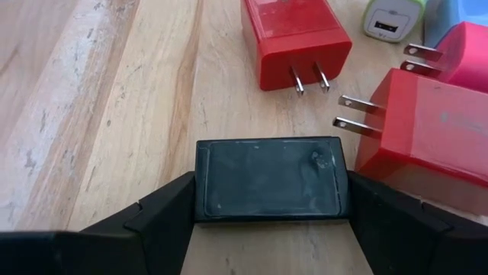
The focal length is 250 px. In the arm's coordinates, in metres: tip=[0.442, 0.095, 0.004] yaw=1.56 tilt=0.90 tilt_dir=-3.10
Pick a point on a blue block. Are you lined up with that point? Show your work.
Blue block: pixel (446, 11)
Where the gripper would land if lowered vertically: (269, 179)
Offset right in the picture ≈ 0.098 m
Offset up in the picture ≈ 0.084 m
Picture right, in the arm's axes = (cos(yaw), sin(yaw)) = (cos(1.56), sin(1.56)) = (0.011, 1.000)
Picture up, in the arm's axes = (-sin(yaw), cos(yaw)) = (-1.000, 0.011)
Move = offset right × picture right + offset up × picture up = 0.098 × (0.011, 1.000) + 0.084 × (-1.000, 0.011) = (-0.083, 0.099) m
New position = tip + move = (0.442, 0.095) + (-0.083, 0.099) = (0.359, 0.194) m
Length of the move = √((-0.083)² + 0.099²) = 0.129 m
Lined up (within 0.02 m)? 0.129 ≥ 0.02, so no
